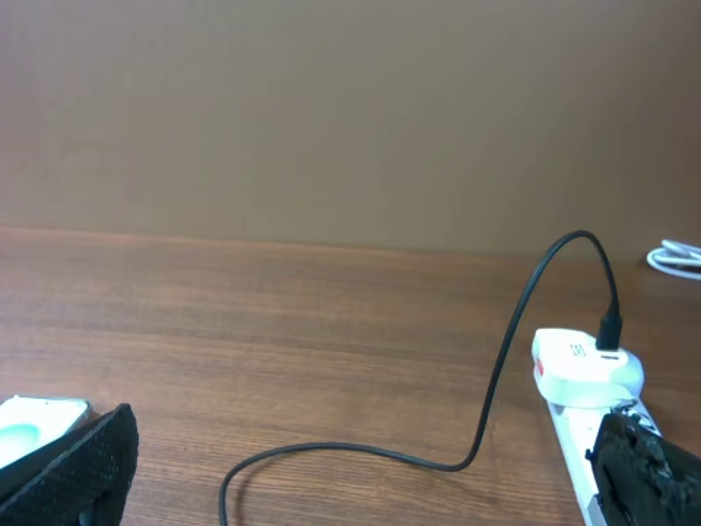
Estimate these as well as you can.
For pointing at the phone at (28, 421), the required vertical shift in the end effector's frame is down.
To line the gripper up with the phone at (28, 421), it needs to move 9 inches left.
